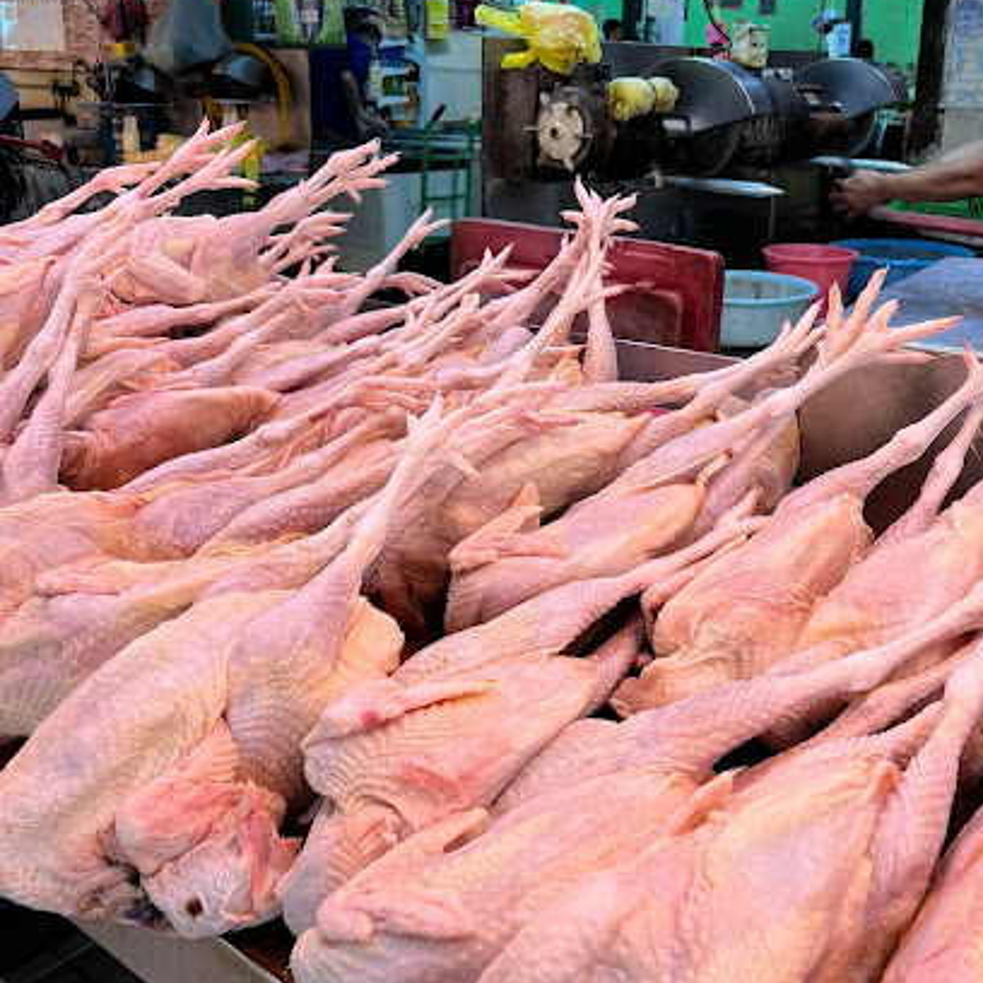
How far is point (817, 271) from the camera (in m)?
3.834
